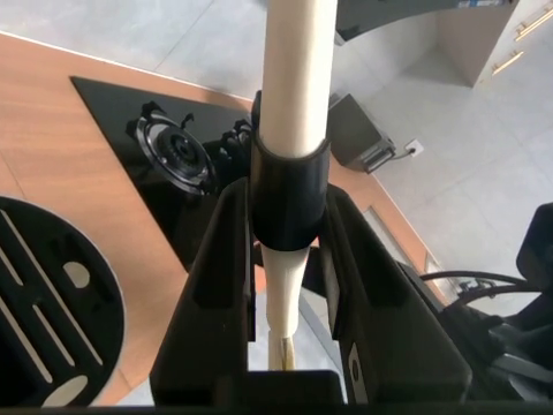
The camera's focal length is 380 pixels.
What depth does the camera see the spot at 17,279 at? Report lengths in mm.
197
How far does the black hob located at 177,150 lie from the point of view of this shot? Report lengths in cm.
78.9
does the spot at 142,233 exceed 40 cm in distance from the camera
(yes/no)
yes
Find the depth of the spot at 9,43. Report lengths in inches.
23.6
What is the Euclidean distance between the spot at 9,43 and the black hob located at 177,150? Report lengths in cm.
34.0
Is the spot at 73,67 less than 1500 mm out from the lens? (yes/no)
yes
